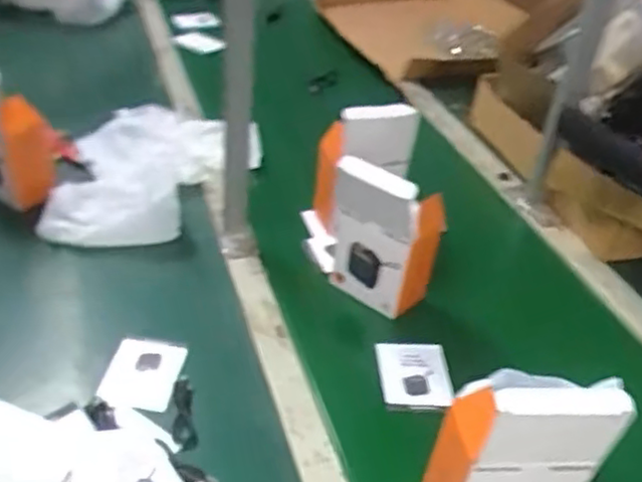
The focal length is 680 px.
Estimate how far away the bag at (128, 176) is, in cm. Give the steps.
Endpoints: (36, 232), (220, 122)
True size ~ 30.3 cm
Size in pixels = sqrt((220 - 36)**2 + (232 - 122)**2) = 214 px
Distance from the camera = focal length * true size / size in pixels = 680 * 30.3 / 214 = 96.3 cm
